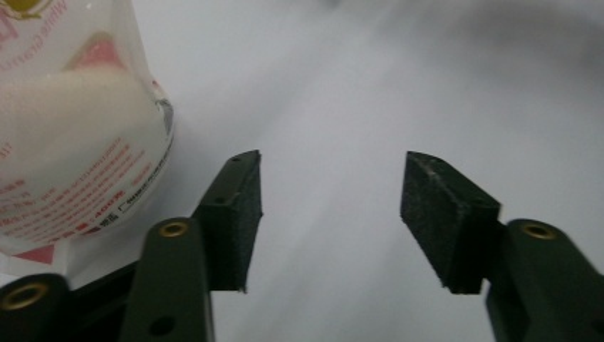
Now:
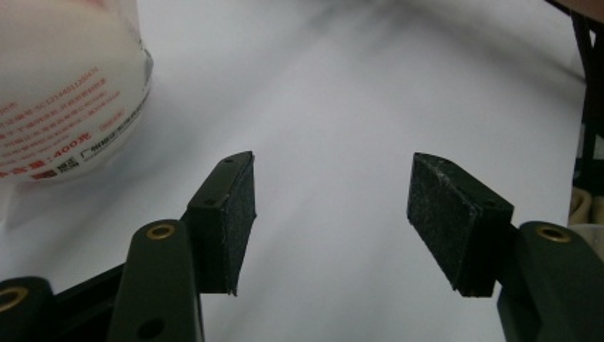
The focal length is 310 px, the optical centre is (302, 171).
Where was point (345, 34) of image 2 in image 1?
[361, 40]
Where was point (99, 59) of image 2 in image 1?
[120, 129]
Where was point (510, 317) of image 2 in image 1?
on the gripper
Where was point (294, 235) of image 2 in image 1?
[324, 261]
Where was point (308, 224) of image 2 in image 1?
[338, 248]
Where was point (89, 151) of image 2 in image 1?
[125, 204]
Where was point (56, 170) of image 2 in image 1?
[99, 226]
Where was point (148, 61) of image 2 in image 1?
[168, 113]
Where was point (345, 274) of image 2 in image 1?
[379, 296]
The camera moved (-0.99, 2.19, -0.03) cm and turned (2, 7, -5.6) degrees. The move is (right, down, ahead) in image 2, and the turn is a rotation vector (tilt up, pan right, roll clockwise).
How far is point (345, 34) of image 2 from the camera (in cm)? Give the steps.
Match in image 1: (361, 40)
Lens distortion: small
Without the rotation = (361, 40) rotated by (-2, -7, 5.6) degrees = (334, 59)
Disparity in y = 59 − 34 = 25 px
Pixels from centre = 59 − 171 = -112 px
Depth = (focal length × move down − pixels from centre × move ahead) ÷ disparity = (310 × 2.19 − (-112) × (-0.03)) ÷ 25 = (678.9 − 3.36) ÷ 25 = 675.54 ÷ 25 = 27.0 cm
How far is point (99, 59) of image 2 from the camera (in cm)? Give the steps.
Match in image 1: (120, 129)
Lens distortion: small
Without the rotation = (120, 129) rotated by (-2, -7, 5.6) degrees = (71, 116)
Disparity in y = 116 − 59 = 57 px
Pixels from centre = 116 − 171 = -55 px
Depth = (focal length × move down − pixels from centre × move ahead) ÷ disparity = (310 × 2.19 − (-55) × (-0.03)) ÷ 57 = (678.9 − 1.65) ÷ 57 = 677.25 ÷ 57 = 11.9 cm
